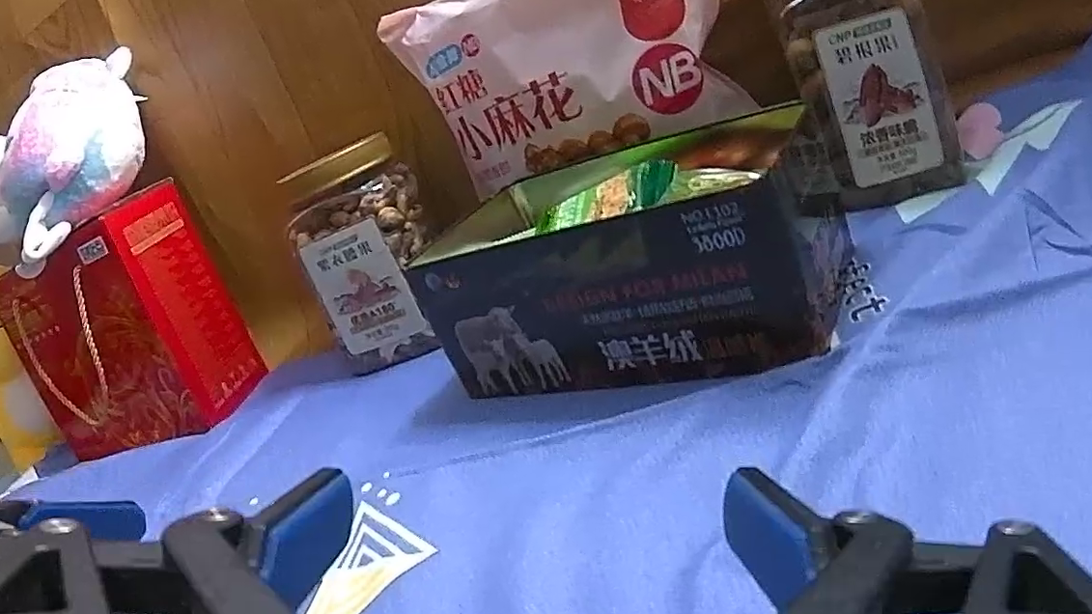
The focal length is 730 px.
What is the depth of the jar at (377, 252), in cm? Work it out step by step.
Actual size ≈ 9.8 cm
Opposite edges: (310, 284), (432, 228)
Apparent size = √((432 − 310)² + (284 − 228)²) = 134 px
Depth = focal length × actual size ÷ apparent size = 730 × 9.8 ÷ 134 = 53.4 cm
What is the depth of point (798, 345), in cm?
29.1
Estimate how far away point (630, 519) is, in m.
0.249
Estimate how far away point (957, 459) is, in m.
0.198
